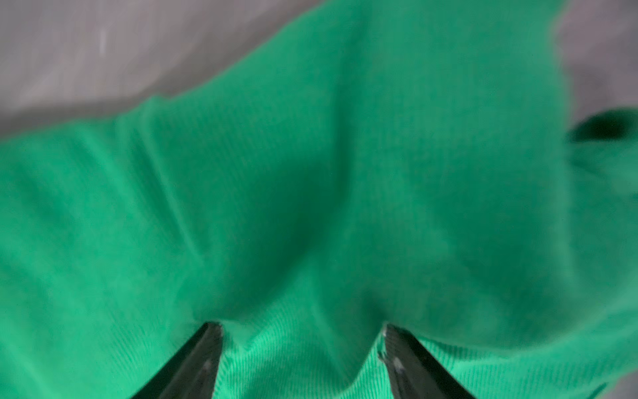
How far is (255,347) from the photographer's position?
0.094 meters

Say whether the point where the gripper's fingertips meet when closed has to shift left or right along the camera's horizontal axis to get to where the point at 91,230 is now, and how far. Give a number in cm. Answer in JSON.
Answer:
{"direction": "left", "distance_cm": 9.1}

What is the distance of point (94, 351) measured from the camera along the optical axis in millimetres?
101

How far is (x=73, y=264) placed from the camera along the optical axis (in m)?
0.093

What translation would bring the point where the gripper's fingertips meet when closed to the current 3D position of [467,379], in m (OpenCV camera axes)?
(0.064, 0.019, -0.002)

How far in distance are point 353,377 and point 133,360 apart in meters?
0.100

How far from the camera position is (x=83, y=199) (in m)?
0.088

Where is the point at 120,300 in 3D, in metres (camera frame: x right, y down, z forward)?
(-0.083, 0.041, 0.097)

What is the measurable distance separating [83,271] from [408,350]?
13.2 centimetres

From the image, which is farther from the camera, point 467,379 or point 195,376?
point 467,379

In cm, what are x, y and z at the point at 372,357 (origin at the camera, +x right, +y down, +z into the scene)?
(2.6, 6.4, 9.7)

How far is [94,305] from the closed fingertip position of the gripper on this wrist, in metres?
0.096

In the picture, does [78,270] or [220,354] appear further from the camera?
[78,270]

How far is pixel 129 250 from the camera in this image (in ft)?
0.306

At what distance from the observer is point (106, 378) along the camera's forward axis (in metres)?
0.105

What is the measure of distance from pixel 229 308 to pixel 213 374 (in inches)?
1.04

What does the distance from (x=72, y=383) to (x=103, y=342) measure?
2.9 centimetres

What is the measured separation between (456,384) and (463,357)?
0.033 m

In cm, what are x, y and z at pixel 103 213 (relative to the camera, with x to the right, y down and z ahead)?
(-8.4, 0.5, 8.9)

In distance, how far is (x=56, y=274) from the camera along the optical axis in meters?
0.093

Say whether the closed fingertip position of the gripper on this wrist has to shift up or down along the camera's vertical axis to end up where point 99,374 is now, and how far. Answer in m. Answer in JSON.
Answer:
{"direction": "down", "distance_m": 0.025}

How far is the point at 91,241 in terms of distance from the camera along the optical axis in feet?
0.301

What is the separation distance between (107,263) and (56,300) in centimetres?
2.8

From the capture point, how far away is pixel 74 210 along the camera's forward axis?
88 mm
